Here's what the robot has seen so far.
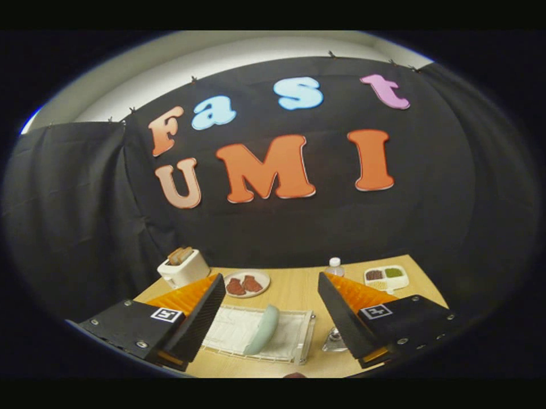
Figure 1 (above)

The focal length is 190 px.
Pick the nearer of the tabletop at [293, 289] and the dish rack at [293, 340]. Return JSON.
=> {"answer": "dish rack"}
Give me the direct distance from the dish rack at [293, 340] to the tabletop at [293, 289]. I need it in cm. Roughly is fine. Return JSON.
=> {"answer_cm": 24}
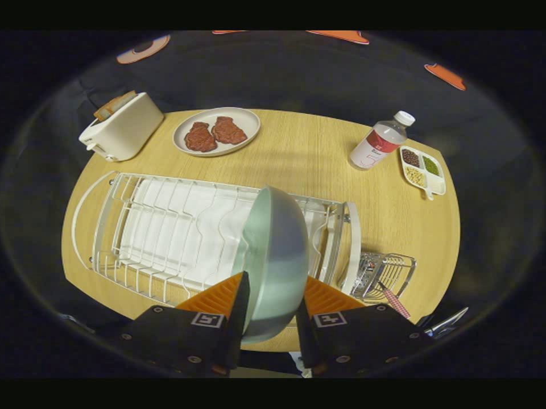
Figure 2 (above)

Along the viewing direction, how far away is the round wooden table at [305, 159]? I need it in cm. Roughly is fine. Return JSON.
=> {"answer_cm": 37}
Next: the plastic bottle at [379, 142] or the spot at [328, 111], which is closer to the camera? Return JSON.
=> {"answer": "plastic bottle at [379, 142]"}
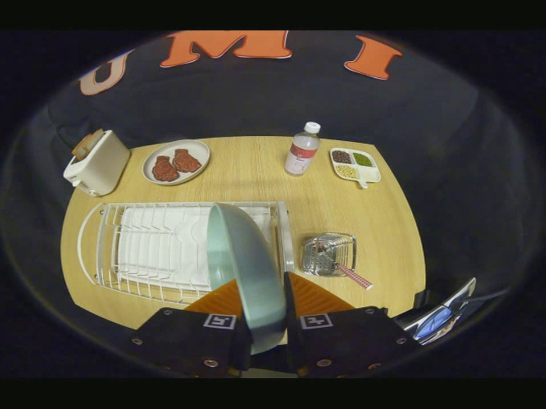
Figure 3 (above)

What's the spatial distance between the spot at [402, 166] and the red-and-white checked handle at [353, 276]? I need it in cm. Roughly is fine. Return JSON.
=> {"answer_cm": 79}
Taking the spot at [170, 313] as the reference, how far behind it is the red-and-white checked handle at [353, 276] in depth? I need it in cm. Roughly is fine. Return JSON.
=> {"answer_cm": 20}
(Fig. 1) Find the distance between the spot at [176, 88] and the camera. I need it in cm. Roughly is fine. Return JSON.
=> {"answer_cm": 63}
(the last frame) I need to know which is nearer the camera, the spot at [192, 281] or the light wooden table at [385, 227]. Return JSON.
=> {"answer": "spot at [192, 281]"}
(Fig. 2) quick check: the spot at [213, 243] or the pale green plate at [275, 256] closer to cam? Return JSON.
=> {"answer": "pale green plate at [275, 256]"}
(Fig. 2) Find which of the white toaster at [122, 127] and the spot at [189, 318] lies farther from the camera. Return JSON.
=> {"answer": "white toaster at [122, 127]"}
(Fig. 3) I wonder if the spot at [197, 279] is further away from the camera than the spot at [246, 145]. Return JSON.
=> {"answer": false}
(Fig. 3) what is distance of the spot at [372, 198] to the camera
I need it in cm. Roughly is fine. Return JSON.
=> {"answer_cm": 49}
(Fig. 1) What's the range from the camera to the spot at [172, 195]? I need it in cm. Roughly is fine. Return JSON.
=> {"answer_cm": 83}
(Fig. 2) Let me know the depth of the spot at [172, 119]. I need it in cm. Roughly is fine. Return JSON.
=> {"answer_cm": 40}
